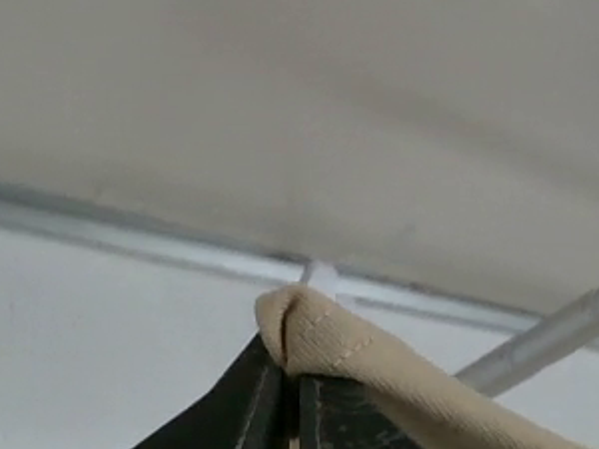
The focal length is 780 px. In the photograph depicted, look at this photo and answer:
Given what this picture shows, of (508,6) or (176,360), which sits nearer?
(508,6)

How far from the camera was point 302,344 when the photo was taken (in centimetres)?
12.8

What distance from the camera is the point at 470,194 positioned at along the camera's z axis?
2.130 ft

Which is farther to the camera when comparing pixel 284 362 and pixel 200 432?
pixel 284 362

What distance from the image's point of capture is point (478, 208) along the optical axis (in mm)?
665

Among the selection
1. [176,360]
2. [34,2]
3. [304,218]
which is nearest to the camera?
[34,2]

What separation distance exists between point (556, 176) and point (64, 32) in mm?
389

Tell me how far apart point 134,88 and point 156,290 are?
17.6 cm

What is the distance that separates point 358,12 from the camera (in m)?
0.50

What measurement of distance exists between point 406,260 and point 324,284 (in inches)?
3.53

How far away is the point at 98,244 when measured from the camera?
0.64 meters

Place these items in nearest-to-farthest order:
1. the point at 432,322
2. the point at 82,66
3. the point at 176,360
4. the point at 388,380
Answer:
the point at 388,380
the point at 82,66
the point at 176,360
the point at 432,322

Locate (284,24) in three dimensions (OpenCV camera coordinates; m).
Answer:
(-0.009, -0.126, 0.503)

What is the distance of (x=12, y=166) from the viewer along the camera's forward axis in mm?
602

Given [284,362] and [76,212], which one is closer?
[284,362]

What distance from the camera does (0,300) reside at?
1.912 feet

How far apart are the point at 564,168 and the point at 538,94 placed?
0.306 feet

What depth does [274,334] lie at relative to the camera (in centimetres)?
13.1

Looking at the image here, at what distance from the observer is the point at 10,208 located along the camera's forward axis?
62.1 cm

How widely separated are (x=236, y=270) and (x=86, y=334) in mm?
142

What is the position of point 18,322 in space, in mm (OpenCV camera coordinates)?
(-207, 73, 579)

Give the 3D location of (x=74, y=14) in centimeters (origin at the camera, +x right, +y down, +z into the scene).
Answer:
(-13.8, -12.9, 49.2)

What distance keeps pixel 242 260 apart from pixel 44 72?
238mm
